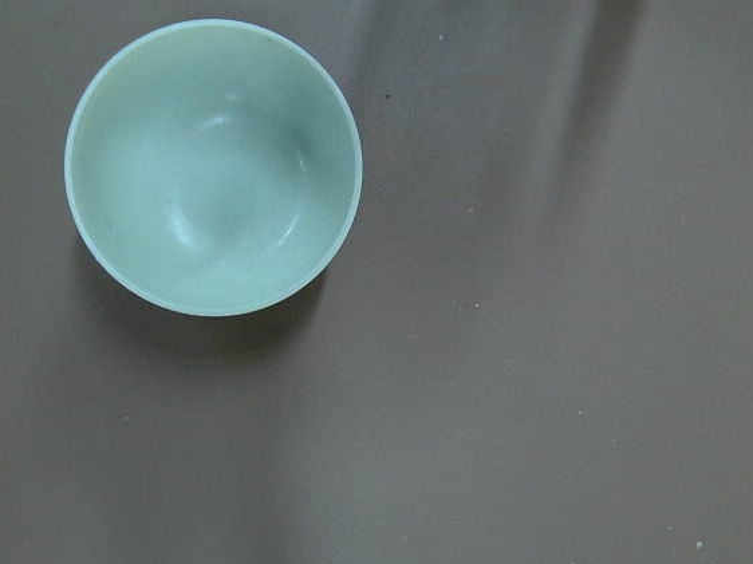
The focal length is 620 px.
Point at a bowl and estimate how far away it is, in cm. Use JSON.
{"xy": [215, 153], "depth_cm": 33.2}
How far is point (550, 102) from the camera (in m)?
0.343
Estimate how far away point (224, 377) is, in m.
0.338
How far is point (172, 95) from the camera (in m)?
0.312
